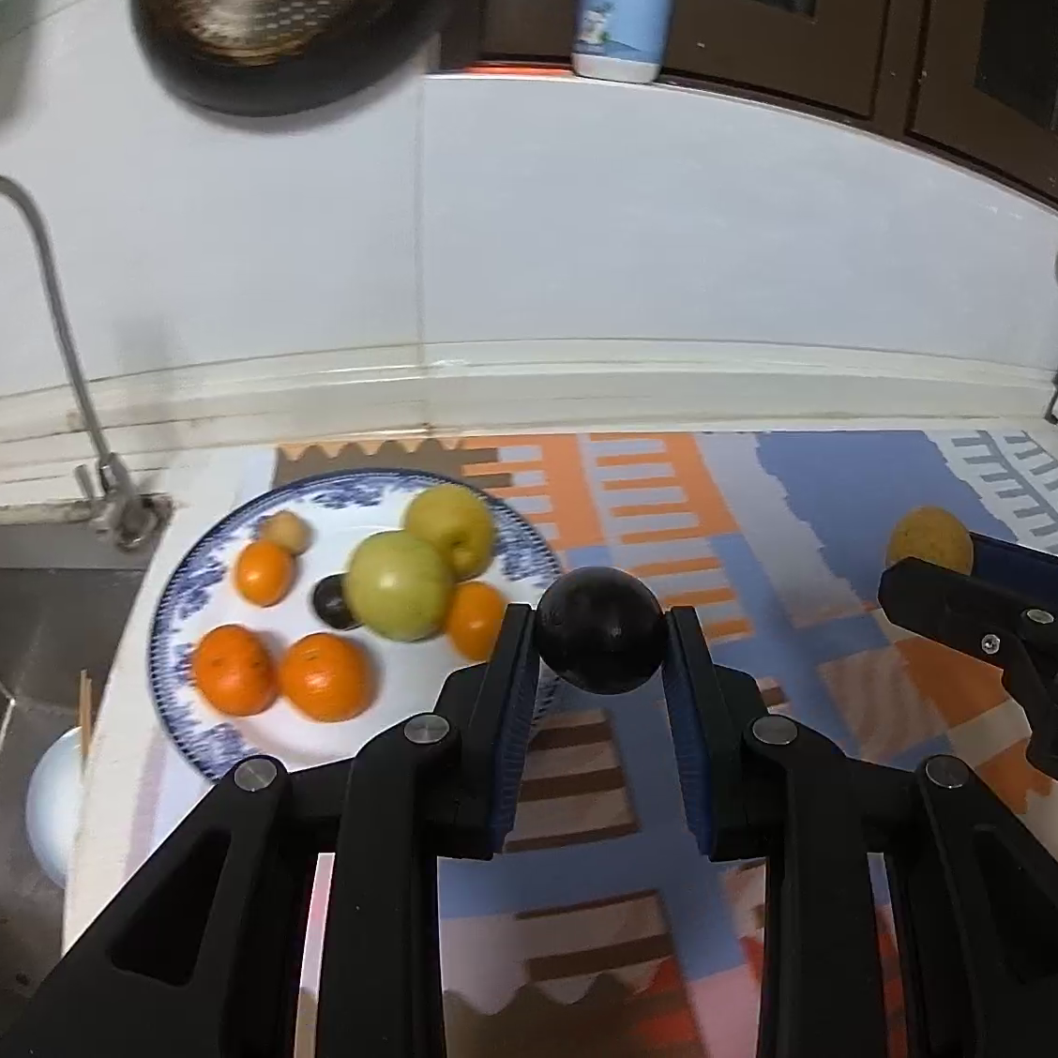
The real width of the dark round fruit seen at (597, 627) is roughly 3 cm.
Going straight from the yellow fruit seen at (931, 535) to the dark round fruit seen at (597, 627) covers 10 cm.
